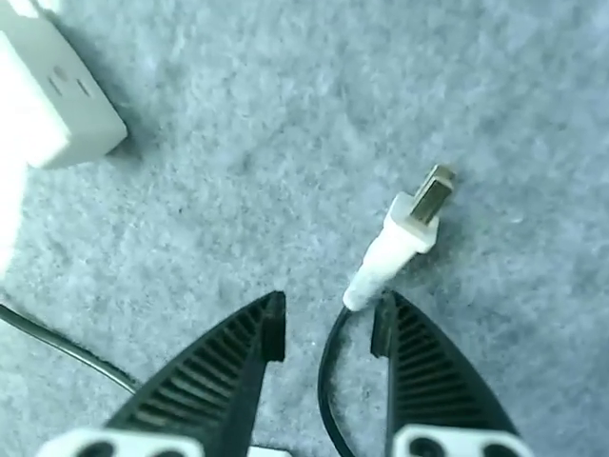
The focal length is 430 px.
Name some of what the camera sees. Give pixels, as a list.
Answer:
- black cord [324,382]

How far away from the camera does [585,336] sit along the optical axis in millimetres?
124

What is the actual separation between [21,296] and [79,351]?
0.136ft

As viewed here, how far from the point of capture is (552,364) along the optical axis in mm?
130

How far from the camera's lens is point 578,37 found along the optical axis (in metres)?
0.10

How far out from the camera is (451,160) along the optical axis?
122mm

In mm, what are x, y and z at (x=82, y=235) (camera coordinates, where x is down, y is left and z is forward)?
(3, 99, 183)

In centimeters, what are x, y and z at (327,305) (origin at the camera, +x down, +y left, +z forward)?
(2.7, -0.4, 15.1)

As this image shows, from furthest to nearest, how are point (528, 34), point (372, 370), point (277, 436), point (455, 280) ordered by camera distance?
point (277, 436), point (372, 370), point (455, 280), point (528, 34)

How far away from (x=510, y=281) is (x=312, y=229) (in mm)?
63

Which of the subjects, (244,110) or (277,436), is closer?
(244,110)

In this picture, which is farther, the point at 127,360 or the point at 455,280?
the point at 127,360

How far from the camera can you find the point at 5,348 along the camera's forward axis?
0.23 meters

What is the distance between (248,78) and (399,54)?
47 millimetres

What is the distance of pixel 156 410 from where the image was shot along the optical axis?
0.274ft

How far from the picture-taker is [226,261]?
0.16m

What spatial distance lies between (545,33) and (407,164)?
1.81 inches

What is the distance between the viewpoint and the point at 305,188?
139 millimetres
